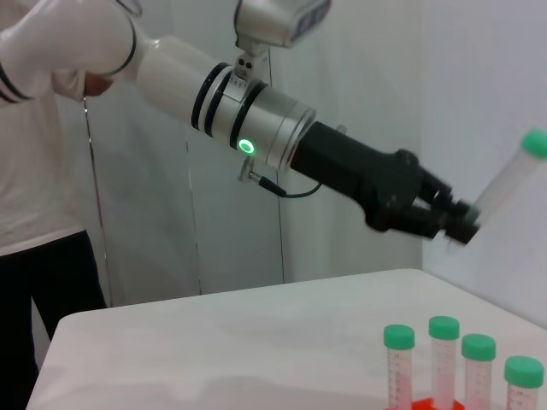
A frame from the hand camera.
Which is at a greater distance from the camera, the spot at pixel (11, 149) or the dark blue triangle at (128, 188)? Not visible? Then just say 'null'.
null
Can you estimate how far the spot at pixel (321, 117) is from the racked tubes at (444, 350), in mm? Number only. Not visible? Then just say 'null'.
1220
